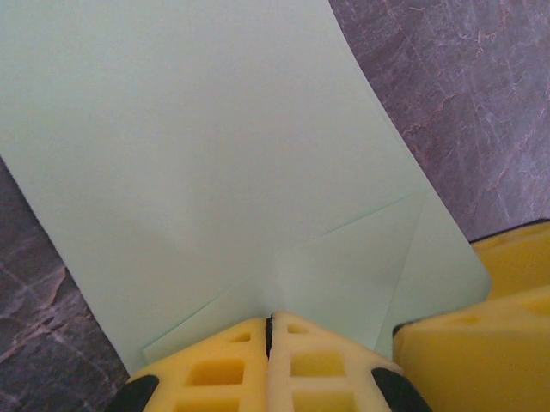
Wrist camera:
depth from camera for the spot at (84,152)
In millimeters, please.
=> 69
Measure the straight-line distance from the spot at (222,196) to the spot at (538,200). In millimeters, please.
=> 215
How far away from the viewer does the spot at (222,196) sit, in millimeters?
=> 87
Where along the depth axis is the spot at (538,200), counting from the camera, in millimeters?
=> 208
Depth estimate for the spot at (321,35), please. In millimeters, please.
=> 105
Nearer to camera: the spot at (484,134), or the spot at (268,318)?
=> spot at (268,318)
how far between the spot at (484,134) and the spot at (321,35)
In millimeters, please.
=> 111
